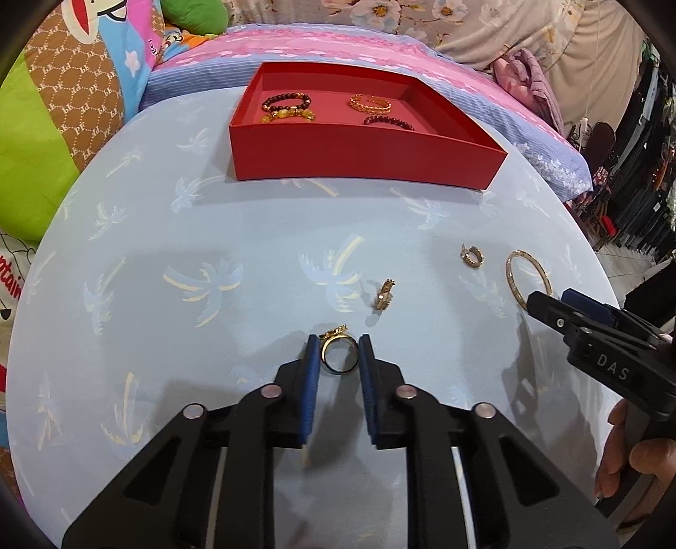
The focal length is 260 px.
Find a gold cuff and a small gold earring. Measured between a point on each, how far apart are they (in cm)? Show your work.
Gold cuff: at (527, 256), depth ≈ 19.1 cm
Small gold earring: at (383, 298), depth ≈ 13.4 cm
Gap across the image ≈ 15.1 cm
Depth gap = 19.1 - 13.4 = 5.7 cm
Distance = sqrt(gap across the image^2 + depth gap^2) = sqrt(15.1^2 + 5.7^2) = 16.1 cm
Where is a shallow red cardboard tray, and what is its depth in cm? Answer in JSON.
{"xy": [447, 149], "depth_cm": 18.2}
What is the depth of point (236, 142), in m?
0.15
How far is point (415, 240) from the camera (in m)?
0.18
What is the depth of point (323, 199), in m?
0.18
